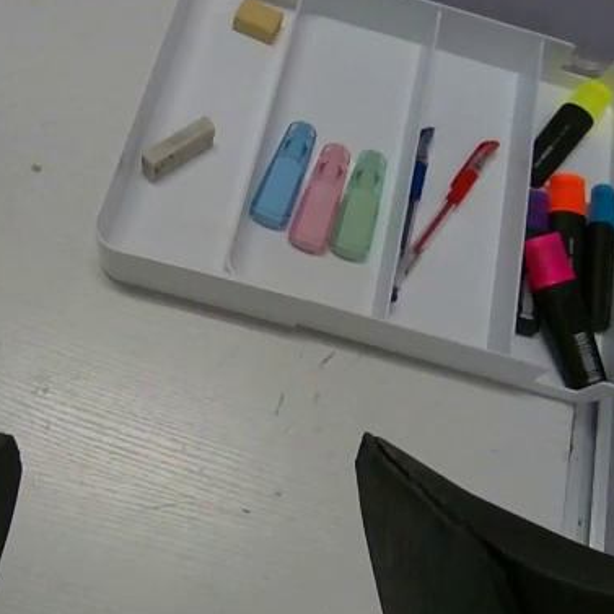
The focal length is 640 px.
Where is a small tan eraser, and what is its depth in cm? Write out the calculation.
Location: (258, 20)
Edges: (238, 12), (278, 29)
Size in the image = √((278 − 238)² + (29 − 12)²) = 43 px
Actual size ≈ 3.3 cm
Depth = focal length × actual size / size in the image = 640 × 3.3 / 43 = 49.1 cm
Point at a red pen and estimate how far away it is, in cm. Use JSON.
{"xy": [486, 150], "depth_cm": 45.7}
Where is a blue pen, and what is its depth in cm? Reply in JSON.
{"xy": [421, 163], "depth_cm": 44.6}
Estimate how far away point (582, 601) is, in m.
0.06
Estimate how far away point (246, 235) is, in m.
0.43
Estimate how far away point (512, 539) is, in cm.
8.7
